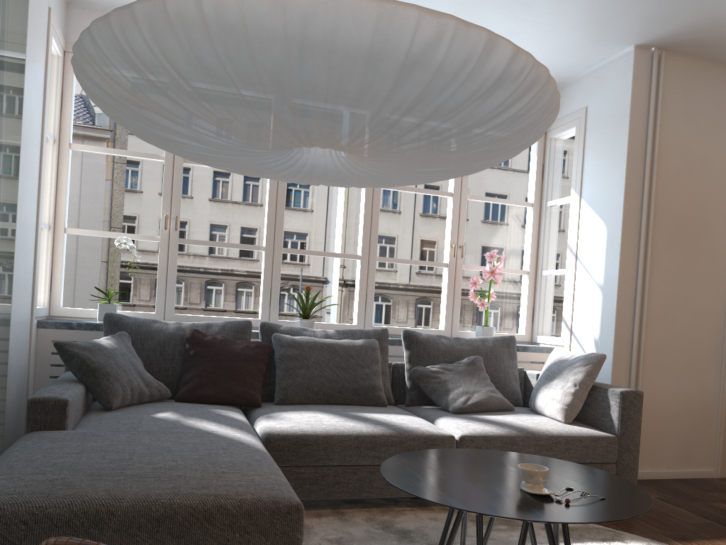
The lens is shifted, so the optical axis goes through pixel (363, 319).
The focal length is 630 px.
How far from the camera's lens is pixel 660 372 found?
415 centimetres

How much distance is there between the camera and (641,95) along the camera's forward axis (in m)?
4.03

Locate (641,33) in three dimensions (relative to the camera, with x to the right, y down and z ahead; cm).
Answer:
(171, -175, 384)

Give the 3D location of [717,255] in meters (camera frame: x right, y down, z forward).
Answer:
(2.41, -0.43, 4.25)

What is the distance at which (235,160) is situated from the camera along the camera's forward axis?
2039 millimetres

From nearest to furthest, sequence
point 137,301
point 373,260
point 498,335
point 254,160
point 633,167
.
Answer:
point 254,160, point 633,167, point 373,260, point 498,335, point 137,301

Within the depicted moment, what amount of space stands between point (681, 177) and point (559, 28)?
1276 mm

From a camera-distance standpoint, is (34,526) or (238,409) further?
(238,409)

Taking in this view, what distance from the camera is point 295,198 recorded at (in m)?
57.8

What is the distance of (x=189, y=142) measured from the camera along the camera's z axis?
190 cm

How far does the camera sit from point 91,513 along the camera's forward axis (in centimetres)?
170

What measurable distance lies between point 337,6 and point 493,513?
4.19ft

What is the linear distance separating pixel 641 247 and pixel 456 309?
4.42 feet

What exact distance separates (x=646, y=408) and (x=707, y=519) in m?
0.93

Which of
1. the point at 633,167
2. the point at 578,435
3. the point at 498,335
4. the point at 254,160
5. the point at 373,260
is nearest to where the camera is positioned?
the point at 254,160

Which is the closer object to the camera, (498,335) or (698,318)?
(698,318)

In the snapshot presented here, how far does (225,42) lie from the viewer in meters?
1.37

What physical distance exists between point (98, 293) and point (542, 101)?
60.3 meters

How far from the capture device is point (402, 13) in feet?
4.35

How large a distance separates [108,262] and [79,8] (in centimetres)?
5717

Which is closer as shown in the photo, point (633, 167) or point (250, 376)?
point (250, 376)

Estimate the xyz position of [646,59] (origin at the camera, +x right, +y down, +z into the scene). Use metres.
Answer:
(1.83, -1.67, 4.03)

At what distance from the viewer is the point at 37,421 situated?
2500 millimetres
